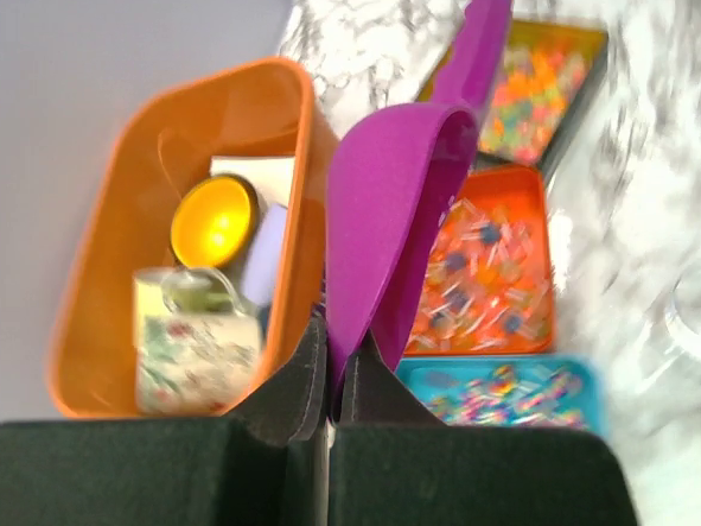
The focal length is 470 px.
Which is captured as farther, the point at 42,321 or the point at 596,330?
the point at 42,321

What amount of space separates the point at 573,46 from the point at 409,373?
16.27 inches

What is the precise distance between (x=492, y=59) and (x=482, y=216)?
30.9cm

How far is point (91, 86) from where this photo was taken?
1.743 ft

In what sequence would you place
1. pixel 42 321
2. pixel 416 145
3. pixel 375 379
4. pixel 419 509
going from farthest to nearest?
pixel 42 321 > pixel 416 145 > pixel 375 379 > pixel 419 509

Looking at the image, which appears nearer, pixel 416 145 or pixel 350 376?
pixel 350 376

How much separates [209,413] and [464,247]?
312 millimetres

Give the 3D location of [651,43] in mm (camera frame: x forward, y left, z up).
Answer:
(532, -351, 256)

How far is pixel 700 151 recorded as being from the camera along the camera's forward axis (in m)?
0.464

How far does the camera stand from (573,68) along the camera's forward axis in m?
0.516

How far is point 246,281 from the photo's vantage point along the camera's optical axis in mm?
492

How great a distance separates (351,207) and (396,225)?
2.0 centimetres

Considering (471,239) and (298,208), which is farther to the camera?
(471,239)

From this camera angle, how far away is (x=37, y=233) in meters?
0.500

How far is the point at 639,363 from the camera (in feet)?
1.343

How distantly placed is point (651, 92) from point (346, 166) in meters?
0.517

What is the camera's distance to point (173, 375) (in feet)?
1.402

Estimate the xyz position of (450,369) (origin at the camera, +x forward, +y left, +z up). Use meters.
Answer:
(0.457, -0.099, -0.106)

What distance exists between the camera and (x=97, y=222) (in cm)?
53.7

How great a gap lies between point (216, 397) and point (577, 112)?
1.548 feet

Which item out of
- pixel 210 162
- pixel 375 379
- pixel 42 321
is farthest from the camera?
pixel 210 162

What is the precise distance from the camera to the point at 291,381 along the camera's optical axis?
95 millimetres

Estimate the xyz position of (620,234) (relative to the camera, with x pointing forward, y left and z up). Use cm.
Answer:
(46.0, -27.4, 2.9)
